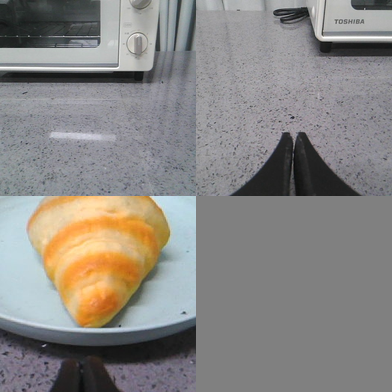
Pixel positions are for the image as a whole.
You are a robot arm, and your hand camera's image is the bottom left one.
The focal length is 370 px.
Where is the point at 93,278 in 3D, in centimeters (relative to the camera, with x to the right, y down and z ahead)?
(-0.2, -0.8, 17.9)

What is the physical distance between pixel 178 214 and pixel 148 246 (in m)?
0.088

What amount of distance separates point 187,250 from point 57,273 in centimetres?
9.9

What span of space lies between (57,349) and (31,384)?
0.023 m

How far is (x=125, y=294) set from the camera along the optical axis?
18.6 centimetres

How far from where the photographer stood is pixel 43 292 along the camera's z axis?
20.7 cm

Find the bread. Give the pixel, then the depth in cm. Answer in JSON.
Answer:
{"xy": [98, 251], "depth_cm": 18.4}

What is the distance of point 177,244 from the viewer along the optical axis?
25.1 centimetres

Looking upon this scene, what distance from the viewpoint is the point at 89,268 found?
181 mm

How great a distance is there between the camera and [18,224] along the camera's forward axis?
0.261 meters

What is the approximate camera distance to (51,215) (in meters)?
0.203

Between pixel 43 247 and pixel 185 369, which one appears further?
pixel 43 247

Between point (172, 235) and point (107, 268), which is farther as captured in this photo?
point (172, 235)

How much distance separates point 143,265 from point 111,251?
2.3cm

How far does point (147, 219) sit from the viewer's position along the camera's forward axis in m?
0.203

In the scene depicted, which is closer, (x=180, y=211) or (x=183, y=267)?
(x=183, y=267)

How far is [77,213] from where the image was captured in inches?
7.72

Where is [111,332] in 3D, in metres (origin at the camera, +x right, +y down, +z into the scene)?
(0.005, 0.016, 0.152)
